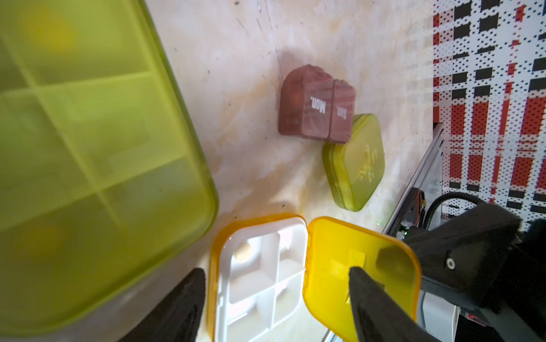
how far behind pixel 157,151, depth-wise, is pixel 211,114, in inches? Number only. 1.3
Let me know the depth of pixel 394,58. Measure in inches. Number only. 9.2
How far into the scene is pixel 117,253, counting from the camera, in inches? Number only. 2.5
